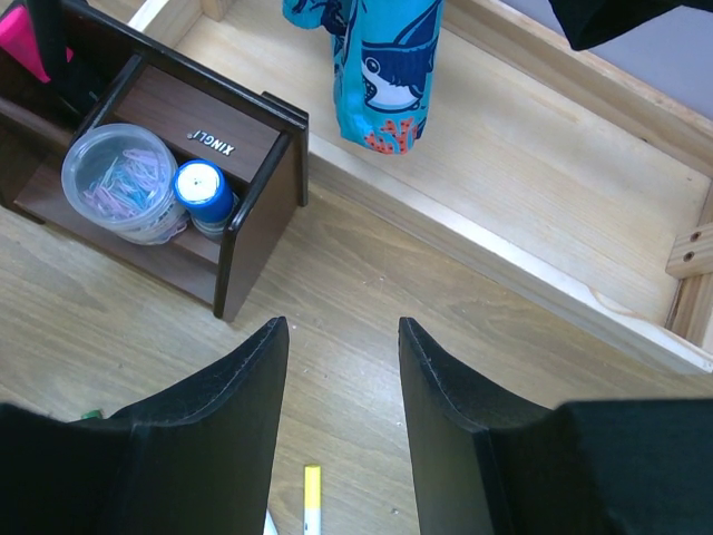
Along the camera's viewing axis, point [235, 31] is 422 millimetres out.
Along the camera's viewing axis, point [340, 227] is 399 millimetres out.
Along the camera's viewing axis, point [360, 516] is 348 millimetres out.
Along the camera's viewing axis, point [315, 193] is 403 millimetres out.
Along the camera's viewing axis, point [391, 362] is 379 millimetres out.
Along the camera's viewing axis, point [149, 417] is 70 millimetres out.
